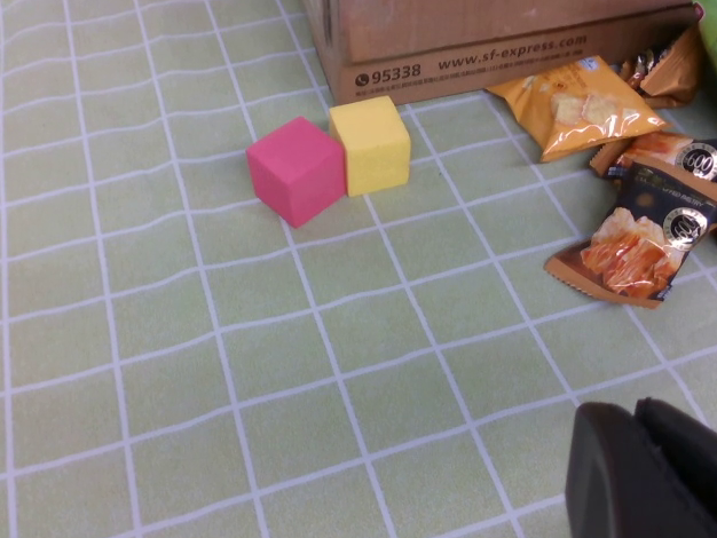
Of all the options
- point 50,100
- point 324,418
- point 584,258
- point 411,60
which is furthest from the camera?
point 50,100

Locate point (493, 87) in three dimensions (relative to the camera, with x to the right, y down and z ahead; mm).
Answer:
(86, -116, 447)

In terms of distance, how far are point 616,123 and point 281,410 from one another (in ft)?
0.801

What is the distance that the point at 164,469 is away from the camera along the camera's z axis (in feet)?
0.986

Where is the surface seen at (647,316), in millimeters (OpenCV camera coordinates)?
(144, 24, 347)

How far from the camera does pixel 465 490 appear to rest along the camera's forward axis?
0.965ft

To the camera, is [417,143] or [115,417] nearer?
[115,417]

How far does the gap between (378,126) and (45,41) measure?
0.268 meters

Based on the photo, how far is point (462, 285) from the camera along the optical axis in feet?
1.179

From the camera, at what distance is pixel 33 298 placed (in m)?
0.356

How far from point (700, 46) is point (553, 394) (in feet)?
0.785

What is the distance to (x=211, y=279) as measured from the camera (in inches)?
14.25

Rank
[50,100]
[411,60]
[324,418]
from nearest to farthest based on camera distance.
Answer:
[324,418] < [411,60] < [50,100]

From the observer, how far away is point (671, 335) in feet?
1.114

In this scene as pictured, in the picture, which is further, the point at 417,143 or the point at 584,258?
the point at 417,143

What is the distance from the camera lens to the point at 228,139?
0.428 m

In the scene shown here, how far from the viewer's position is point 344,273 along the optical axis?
364mm

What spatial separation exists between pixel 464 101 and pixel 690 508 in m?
0.393

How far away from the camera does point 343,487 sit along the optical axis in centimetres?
29.5

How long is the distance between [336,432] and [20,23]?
39.4cm

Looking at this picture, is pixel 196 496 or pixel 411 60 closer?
pixel 196 496

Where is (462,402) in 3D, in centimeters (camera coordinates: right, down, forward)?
(4.8, 6.2, 31.9)

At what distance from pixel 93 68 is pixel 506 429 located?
35.9cm
